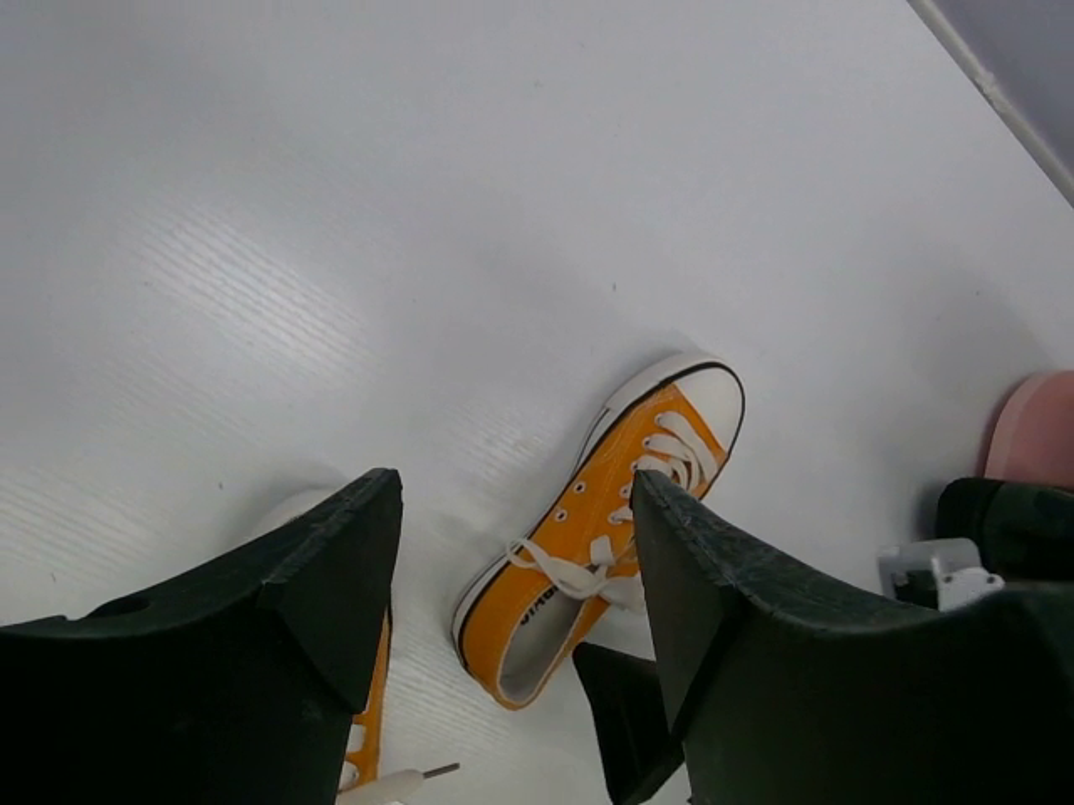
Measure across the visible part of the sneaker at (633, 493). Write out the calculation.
Actual size ≈ 23.7 cm
Edge pixels: (486, 689), (728, 368)
Size in pixels = sqrt((728 - 486)^2 + (689 - 368)^2) = 402 px
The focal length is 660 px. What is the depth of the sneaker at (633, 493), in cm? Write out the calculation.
Distance = focal length * actual size / size in pixels = 660 * 23.7 / 402 = 38.9 cm
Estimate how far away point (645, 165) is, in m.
0.44
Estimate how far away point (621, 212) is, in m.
0.43
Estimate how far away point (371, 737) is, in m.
0.33
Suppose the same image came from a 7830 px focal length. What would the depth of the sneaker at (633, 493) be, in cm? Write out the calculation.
Distance = focal length * actual size / size in pixels = 7830 * 23.7 / 402 = 461.6 cm
